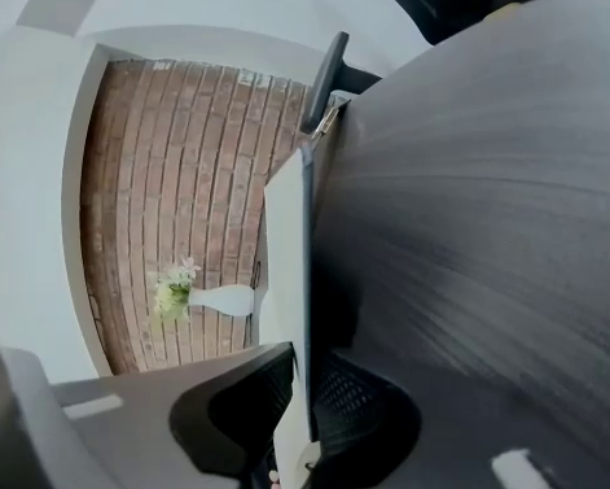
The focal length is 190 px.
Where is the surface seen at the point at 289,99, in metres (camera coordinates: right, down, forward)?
(-0.054, -0.507, 0.593)

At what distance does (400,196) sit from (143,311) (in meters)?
0.942

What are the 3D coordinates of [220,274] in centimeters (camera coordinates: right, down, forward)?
(-31.4, 11.0, 69.0)

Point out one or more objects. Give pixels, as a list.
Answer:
- notebook (288, 231)

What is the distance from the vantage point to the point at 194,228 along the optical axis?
625mm

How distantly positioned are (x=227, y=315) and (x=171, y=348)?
1.065ft

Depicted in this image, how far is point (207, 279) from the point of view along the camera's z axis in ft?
2.233

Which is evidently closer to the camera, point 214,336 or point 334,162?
point 334,162

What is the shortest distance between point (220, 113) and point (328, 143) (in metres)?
0.592

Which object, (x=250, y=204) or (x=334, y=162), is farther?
(x=250, y=204)

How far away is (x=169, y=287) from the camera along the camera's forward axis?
496 mm

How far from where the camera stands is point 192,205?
0.604 metres

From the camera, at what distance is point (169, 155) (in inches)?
21.26

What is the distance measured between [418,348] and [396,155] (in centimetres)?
8.3

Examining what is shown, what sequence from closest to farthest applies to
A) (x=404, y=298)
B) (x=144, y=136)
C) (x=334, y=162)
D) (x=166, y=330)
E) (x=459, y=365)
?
(x=459, y=365)
(x=404, y=298)
(x=334, y=162)
(x=144, y=136)
(x=166, y=330)

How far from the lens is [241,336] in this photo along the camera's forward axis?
0.779 metres

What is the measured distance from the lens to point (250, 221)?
0.671 metres

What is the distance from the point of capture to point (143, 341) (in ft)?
2.170
